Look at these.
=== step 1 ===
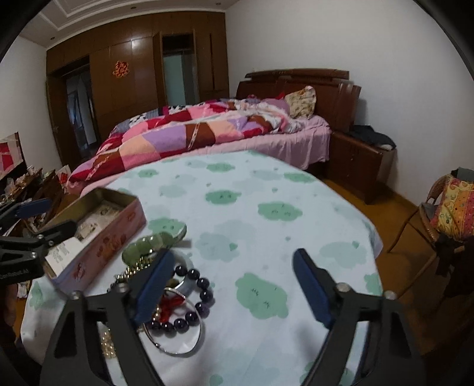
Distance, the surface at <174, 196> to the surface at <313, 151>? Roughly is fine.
4 feet or so.
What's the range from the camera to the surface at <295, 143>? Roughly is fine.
Estimated at 4 feet.
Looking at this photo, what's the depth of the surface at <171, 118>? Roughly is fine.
Around 4 feet.
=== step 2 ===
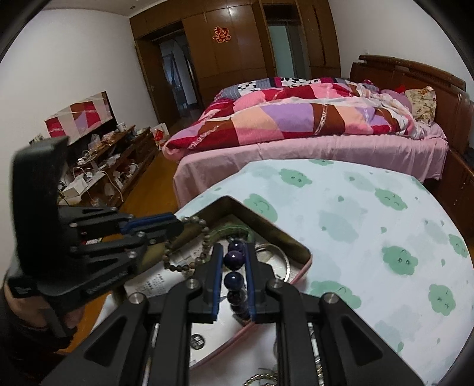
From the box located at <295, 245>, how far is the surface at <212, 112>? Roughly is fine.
About 4 feet.
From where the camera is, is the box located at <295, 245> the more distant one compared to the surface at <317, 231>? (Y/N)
N
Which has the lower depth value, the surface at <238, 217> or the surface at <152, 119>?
The nearer one is the surface at <238, 217>.
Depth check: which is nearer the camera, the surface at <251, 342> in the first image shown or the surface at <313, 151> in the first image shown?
The surface at <251, 342> in the first image shown is the nearer one.
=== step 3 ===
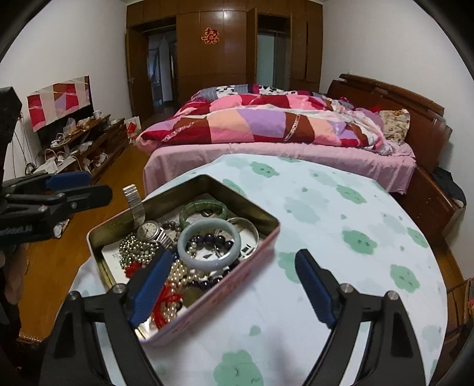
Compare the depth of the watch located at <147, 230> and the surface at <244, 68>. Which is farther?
I think the surface at <244, 68>.
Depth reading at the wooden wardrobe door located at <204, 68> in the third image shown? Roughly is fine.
Depth: 8 feet.
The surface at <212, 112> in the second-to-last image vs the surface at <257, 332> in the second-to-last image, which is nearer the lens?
The surface at <257, 332> in the second-to-last image is the nearer one.
